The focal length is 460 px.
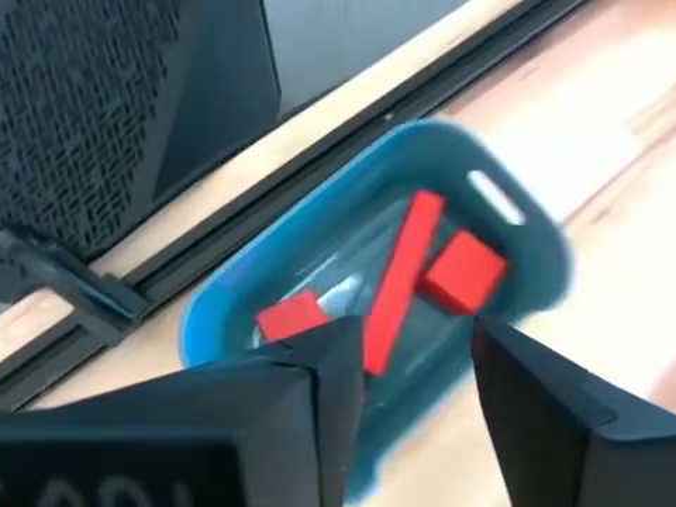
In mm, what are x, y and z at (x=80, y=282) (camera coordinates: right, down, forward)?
(-116, 13, 215)

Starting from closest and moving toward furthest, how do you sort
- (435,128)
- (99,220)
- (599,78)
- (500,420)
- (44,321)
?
1. (500,420)
2. (435,128)
3. (44,321)
4. (599,78)
5. (99,220)

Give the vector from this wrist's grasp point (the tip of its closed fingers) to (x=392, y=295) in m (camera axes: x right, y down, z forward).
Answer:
(0.006, -0.001, 0.104)

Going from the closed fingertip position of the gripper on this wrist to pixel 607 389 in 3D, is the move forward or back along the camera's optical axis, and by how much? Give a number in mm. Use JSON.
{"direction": "back", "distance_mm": 43}

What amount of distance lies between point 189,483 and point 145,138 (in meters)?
0.58

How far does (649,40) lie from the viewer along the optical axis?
0.913 feet

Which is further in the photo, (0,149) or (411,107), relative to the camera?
(0,149)

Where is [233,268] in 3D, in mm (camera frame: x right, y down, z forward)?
(-42, 6, 188)

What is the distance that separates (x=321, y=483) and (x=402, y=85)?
23.1cm

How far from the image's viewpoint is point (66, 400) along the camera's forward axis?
0.23m

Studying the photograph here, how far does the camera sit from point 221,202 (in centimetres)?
24.4

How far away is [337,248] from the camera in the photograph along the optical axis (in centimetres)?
24.1

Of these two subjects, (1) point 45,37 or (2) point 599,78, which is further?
(1) point 45,37

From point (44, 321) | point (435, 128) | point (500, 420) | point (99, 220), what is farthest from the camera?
point (99, 220)

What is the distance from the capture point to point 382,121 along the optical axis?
253 mm

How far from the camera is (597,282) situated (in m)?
0.25

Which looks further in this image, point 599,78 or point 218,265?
point 599,78

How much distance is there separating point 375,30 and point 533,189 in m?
1.06

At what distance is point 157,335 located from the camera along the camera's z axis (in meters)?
0.24

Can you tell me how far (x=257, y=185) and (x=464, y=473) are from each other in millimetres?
183

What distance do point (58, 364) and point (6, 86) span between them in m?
0.49

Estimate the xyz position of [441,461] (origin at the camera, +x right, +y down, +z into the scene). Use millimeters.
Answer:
(53, 106, 228)

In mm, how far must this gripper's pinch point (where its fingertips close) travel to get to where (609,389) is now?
48

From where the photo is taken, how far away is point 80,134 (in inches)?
21.77

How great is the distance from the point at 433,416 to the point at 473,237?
9.5cm

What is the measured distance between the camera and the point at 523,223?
8.10 inches

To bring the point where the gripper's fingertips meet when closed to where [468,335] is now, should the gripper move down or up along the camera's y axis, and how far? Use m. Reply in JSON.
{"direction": "down", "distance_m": 0.022}
